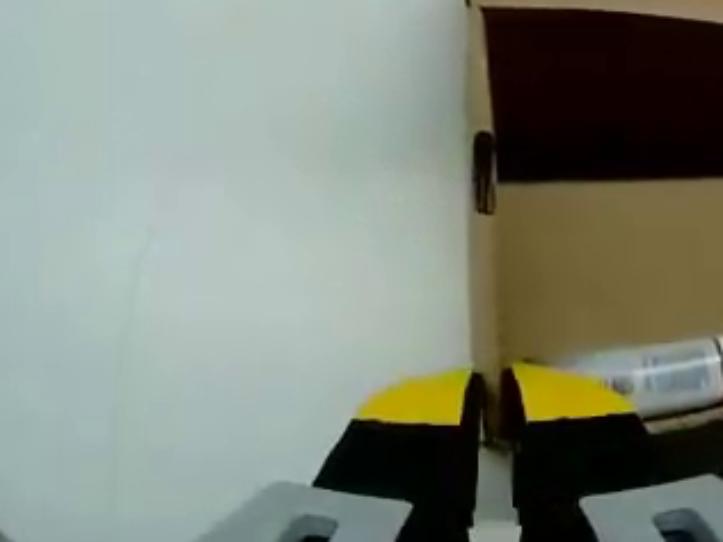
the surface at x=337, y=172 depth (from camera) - 24.7 centimeters
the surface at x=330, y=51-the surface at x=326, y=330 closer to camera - The surface at x=326, y=330
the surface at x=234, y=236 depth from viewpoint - 24.3 centimeters
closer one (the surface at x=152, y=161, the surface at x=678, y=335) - The surface at x=678, y=335
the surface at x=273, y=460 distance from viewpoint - 20.1 centimeters
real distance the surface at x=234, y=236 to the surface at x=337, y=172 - 6.3 centimeters
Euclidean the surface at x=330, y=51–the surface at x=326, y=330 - 17.4 centimeters
